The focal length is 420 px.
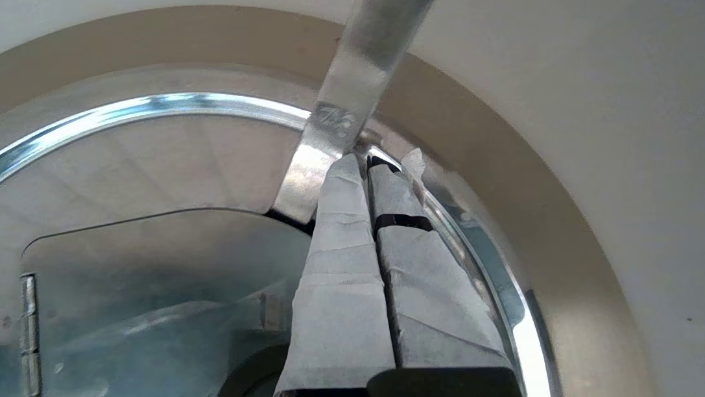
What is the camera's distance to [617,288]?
16.7 cm

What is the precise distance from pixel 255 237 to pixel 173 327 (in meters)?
0.04

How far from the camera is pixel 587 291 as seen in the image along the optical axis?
164 millimetres

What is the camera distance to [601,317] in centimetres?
16.3

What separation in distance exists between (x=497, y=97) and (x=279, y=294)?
0.12 m

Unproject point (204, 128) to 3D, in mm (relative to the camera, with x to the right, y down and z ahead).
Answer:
(-56, -26, 153)

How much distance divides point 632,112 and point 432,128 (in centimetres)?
9.3

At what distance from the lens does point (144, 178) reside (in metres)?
0.15

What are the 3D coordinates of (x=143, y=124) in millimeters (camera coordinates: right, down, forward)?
(-77, -27, 150)

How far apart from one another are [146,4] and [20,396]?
0.479 feet

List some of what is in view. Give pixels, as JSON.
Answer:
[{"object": "strip", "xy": [369, 51]}, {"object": "knob", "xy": [243, 377]}]

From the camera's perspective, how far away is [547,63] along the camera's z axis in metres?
0.19

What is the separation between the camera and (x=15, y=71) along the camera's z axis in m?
0.14

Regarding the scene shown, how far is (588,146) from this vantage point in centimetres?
18.0

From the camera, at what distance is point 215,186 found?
5.98 inches
